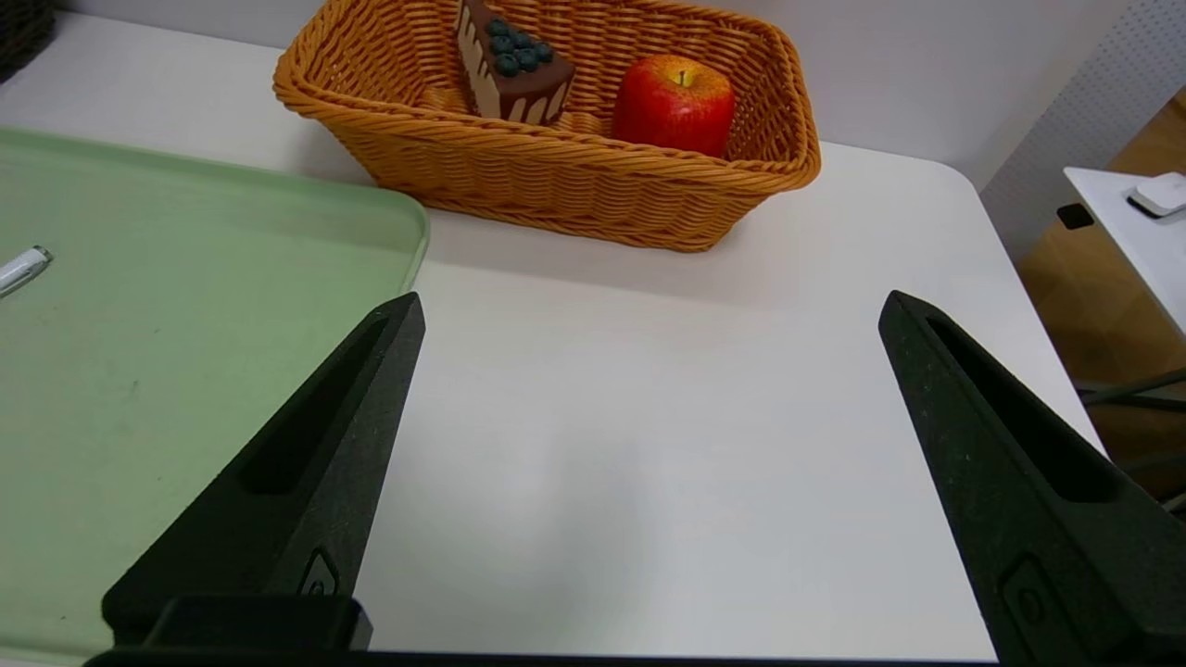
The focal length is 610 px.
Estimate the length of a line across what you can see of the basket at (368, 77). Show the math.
Real size ≈ 29.1 cm
Edge pixels: (274, 78), (817, 142)
Size in the image = √((817 − 274)² + (142 − 78)²) = 547 px
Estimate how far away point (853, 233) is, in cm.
43.9
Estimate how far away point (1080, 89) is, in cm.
114.4
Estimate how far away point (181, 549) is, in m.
0.07
